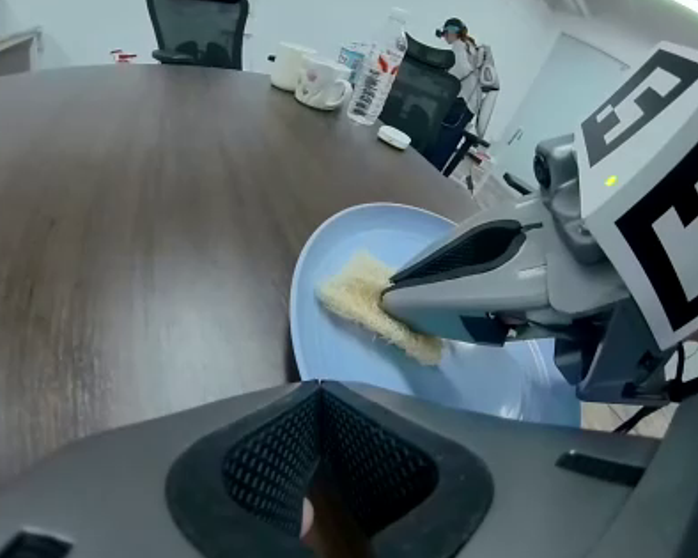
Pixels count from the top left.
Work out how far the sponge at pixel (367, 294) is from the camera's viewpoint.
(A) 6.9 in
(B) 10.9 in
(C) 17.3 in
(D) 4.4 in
A
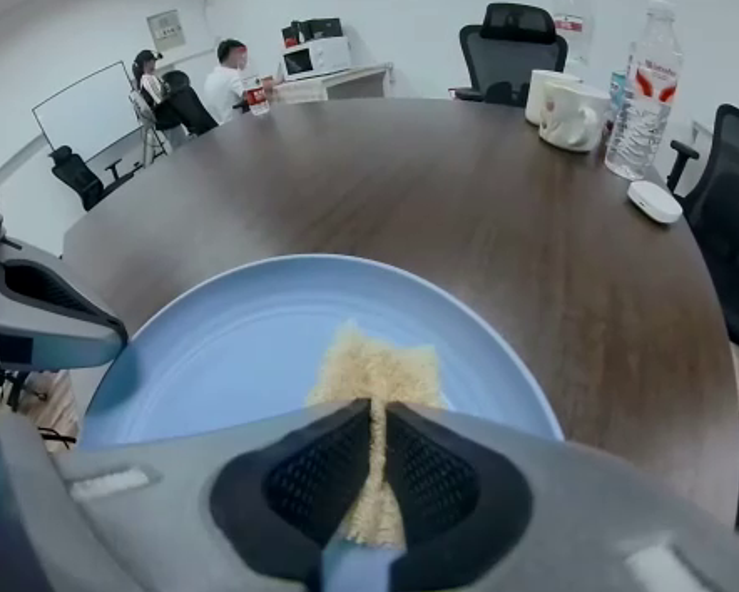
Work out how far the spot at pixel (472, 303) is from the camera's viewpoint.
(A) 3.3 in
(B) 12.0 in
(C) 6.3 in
C
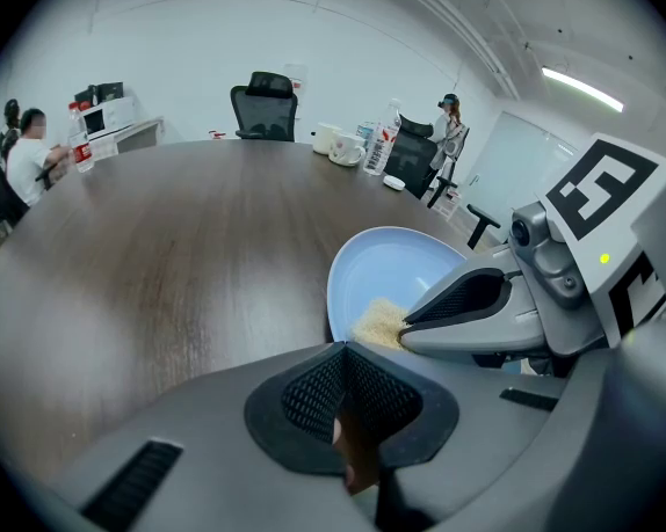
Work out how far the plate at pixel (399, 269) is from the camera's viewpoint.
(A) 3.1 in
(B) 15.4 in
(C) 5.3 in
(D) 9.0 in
D
